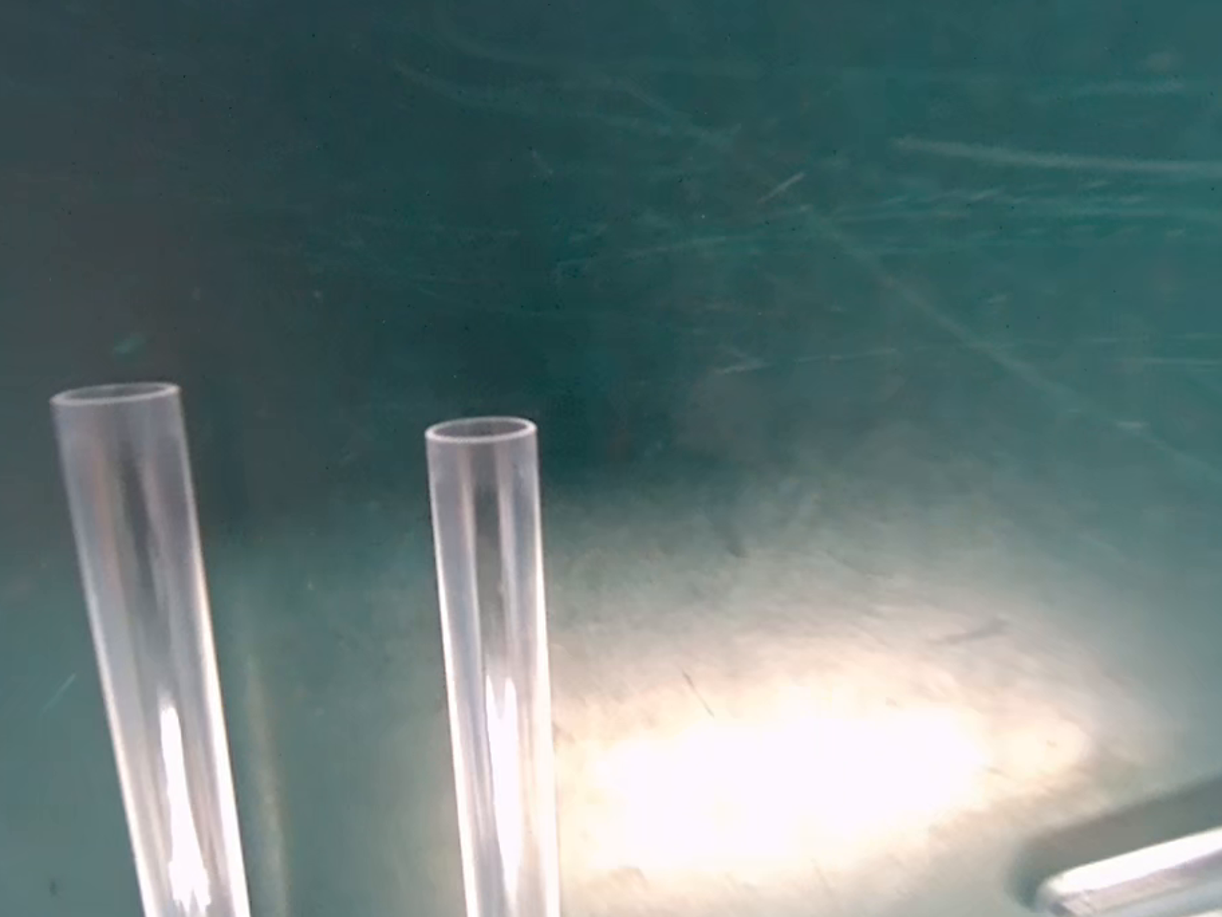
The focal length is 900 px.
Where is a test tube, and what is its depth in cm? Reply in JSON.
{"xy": [123, 449], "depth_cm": 13.1}
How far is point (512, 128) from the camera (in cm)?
12.2
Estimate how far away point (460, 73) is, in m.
0.12
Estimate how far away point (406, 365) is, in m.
0.13
